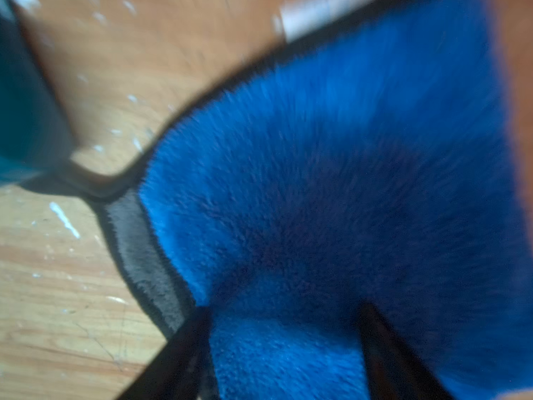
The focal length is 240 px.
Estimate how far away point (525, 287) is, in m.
0.105
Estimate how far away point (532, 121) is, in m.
0.091
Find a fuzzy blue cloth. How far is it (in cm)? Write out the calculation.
Location: (327, 192)
Edges: (167, 256), (514, 179)
Span in pixels = sqrt((514 - 167)^2 + (256 - 179)^2) = 355 px
Physical span ≈ 14.7 cm
Distance from the camera = focal length * physical span / span in pixels = 240 * 14.7 / 355 = 9.9 cm
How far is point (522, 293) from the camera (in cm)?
10.5
